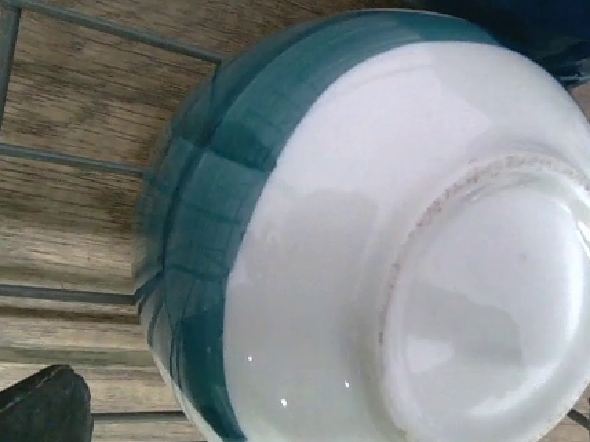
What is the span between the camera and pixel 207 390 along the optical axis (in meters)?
0.089

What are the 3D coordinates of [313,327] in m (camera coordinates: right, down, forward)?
(0.003, 0.016, 0.080)

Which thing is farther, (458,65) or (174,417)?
(174,417)

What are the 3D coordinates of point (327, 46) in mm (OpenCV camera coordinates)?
(5, -29, 89)

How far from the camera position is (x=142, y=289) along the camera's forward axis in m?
0.102

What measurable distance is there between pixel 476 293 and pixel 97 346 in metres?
0.110

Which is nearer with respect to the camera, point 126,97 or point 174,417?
point 126,97

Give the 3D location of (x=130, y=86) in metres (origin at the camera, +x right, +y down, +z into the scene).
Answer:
(-0.042, -0.035, 0.140)

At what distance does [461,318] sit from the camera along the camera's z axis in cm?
8.2

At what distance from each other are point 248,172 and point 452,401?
0.048 m

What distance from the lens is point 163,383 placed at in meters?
0.161

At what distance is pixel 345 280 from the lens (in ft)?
0.256

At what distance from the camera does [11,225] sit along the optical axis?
13.7 centimetres

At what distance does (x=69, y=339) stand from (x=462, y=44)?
12.3cm

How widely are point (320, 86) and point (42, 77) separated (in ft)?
0.271

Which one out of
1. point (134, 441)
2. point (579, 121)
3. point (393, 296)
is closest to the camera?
point (393, 296)

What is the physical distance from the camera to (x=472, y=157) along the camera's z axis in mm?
79

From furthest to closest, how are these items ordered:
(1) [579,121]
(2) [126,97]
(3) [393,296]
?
(2) [126,97], (1) [579,121], (3) [393,296]

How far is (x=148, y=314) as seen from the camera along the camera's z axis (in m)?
0.101

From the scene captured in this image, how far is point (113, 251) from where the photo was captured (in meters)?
0.147

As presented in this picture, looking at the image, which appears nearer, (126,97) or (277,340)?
(277,340)

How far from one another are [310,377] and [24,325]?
9.4 centimetres

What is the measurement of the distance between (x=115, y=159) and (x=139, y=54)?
0.091 feet
